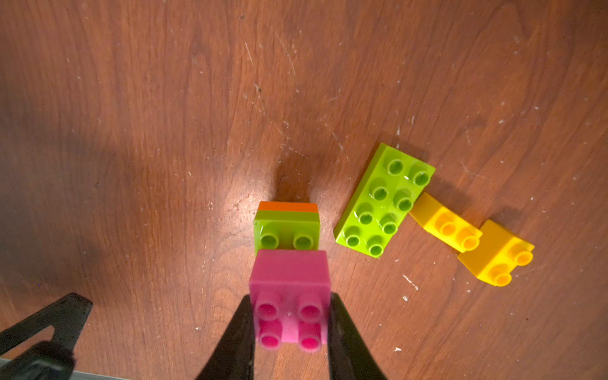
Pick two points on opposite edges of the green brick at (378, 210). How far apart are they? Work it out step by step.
Actual span ≈ 6.2 cm
Edges: (357, 250), (408, 155)
Span in the image = √((408 − 357)² + (250 − 155)²) = 108 px
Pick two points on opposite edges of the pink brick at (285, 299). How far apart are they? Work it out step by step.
Actual span ≈ 3.0 cm
Edges: (251, 299), (329, 301)
Span in the image = √((329 − 251)² + (301 − 299)²) = 78 px
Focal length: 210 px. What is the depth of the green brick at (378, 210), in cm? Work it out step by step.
Distance from the camera = focal length × actual span ÷ span in the image = 210 × 6.2 ÷ 108 = 12.1 cm
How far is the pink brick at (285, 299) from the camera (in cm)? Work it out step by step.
Distance from the camera = focal length × actual span ÷ span in the image = 210 × 3.0 ÷ 78 = 8.1 cm
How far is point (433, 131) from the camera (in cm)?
12.2
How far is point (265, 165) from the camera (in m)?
0.130
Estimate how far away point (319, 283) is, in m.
0.079
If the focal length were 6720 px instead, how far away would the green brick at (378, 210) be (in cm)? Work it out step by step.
Distance from the camera = focal length × actual span ÷ span in the image = 6720 × 6.2 ÷ 108 = 385.8 cm
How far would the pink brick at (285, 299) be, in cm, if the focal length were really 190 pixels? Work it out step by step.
Distance from the camera = focal length × actual span ÷ span in the image = 190 × 3.0 ÷ 78 = 7.3 cm
